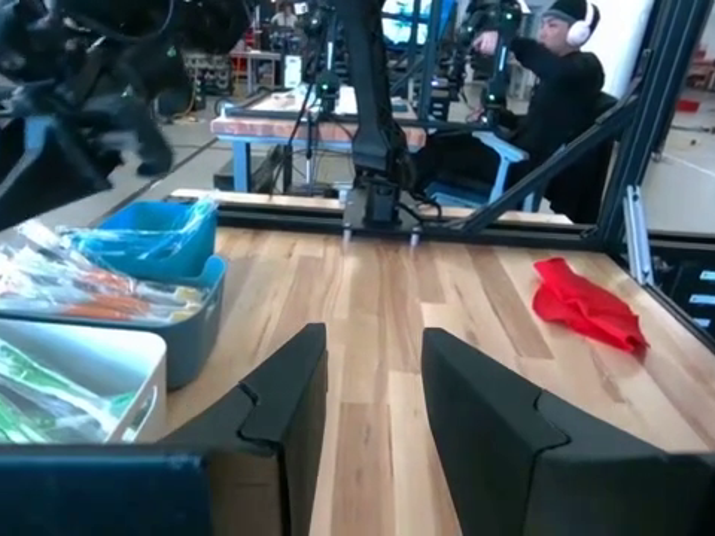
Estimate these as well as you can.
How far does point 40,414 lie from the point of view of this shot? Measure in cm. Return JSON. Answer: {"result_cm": 32}
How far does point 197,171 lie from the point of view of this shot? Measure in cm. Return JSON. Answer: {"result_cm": 390}
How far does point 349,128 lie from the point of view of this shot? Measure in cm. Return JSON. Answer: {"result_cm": 175}
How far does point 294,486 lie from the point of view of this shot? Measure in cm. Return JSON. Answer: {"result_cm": 7}
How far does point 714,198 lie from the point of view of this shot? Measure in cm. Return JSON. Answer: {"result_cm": 361}
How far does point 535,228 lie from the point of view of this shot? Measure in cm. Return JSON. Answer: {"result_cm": 82}
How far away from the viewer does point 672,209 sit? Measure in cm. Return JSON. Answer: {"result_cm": 337}
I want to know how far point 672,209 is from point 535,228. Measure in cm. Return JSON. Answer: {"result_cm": 316}
